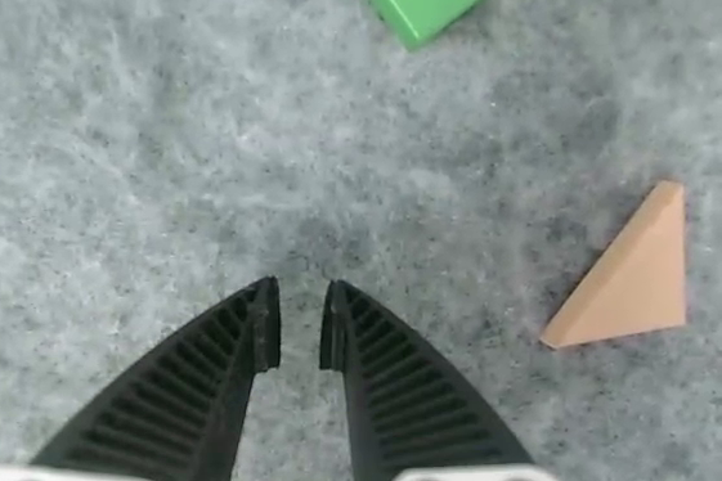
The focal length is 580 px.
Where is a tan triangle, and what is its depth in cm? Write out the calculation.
Pixel: (626, 275)
Edge pixels: (601, 254), (685, 320)
Size in pixels = √((685 - 601)² + (320 - 254)²) = 107 px
Physical size ≈ 2.5 cm
Distance = focal length · physical size / size in pixels = 580 · 2.5 / 107 = 13.6 cm
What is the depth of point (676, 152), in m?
0.143
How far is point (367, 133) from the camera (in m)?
0.135
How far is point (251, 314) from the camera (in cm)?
11.1
